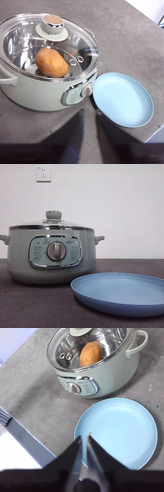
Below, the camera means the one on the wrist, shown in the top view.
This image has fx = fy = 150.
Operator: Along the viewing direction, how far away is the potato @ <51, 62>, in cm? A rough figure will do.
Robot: 37cm
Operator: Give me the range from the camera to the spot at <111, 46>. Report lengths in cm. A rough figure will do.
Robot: 68cm
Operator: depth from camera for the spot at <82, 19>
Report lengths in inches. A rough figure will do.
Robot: 30in
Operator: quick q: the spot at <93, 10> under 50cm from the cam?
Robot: no
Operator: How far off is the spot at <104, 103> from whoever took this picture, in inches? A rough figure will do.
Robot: 18in
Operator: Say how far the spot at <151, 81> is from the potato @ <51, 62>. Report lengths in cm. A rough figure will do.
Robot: 40cm
